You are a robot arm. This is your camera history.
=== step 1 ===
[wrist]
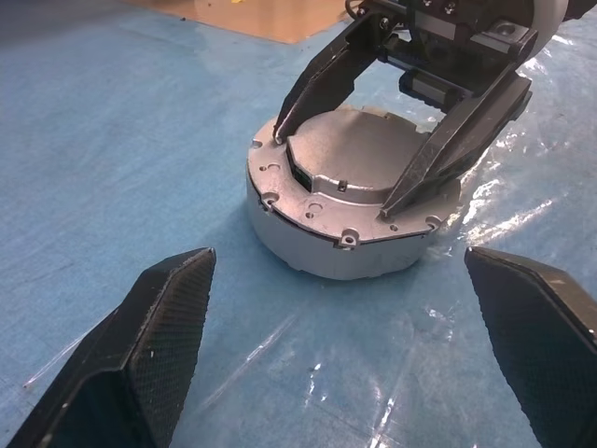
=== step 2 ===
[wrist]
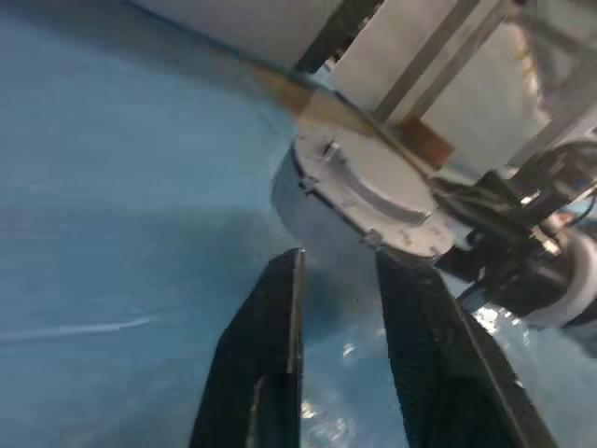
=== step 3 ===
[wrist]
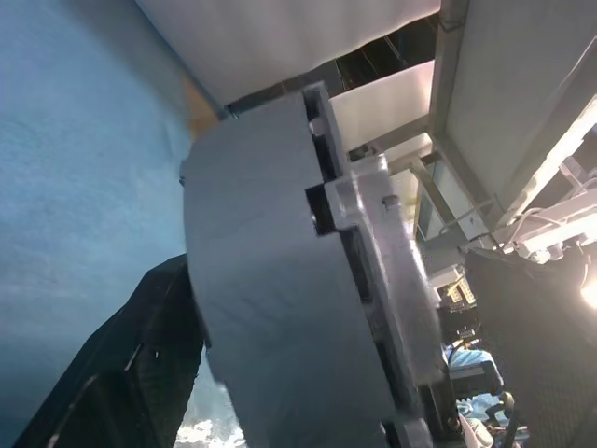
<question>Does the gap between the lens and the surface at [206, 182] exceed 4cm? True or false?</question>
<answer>True</answer>
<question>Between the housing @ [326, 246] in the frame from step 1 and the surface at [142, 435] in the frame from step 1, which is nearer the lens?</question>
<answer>surface at [142, 435] in the frame from step 1</answer>
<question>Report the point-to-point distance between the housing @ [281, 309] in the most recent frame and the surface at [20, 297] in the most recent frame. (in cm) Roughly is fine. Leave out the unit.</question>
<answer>14</answer>
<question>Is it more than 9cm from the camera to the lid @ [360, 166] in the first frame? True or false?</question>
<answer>True</answer>
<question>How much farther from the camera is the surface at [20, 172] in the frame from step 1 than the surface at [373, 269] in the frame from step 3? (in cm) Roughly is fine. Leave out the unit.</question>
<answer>15</answer>
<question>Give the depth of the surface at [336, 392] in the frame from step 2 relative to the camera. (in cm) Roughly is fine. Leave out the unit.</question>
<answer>19</answer>
